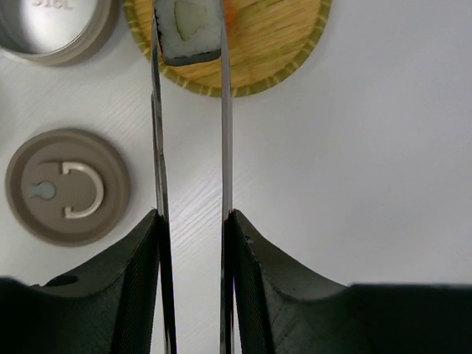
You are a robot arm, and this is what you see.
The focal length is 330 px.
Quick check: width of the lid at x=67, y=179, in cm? Roughly 11.6 centimeters
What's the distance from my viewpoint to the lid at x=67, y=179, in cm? Roughly 31.0 centimeters
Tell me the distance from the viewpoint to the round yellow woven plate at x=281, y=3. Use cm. Roughly 28.8 centimeters
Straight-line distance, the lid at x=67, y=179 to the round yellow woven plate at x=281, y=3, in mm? Roughly 253 millimeters
